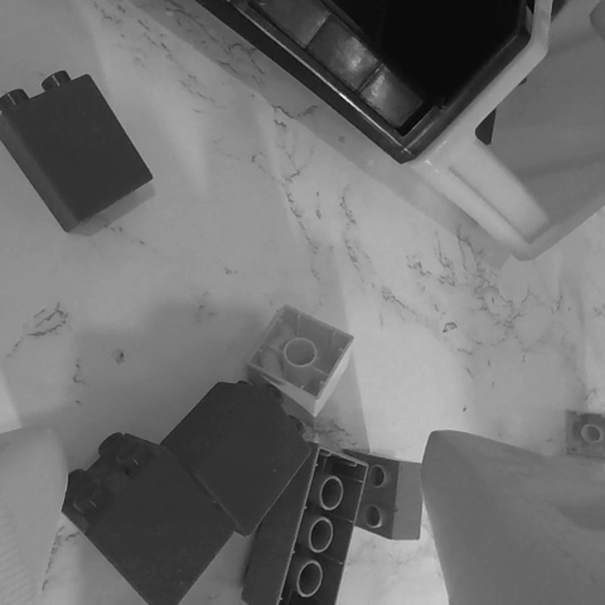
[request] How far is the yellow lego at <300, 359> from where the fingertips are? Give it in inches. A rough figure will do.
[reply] 4
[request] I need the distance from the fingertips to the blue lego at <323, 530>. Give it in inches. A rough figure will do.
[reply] 5
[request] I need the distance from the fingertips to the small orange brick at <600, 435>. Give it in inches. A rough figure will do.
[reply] 15
